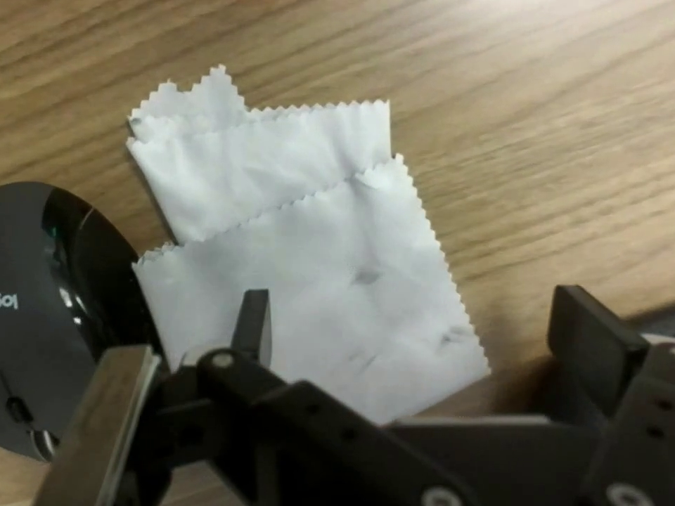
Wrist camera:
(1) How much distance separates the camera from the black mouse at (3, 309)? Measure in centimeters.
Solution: around 15.4 centimeters
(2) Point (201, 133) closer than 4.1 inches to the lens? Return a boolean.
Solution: false
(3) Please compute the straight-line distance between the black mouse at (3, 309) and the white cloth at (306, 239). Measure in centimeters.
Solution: around 10.1 centimeters
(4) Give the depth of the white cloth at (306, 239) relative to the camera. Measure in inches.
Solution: around 7.6 inches
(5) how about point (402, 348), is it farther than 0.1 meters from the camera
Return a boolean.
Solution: true
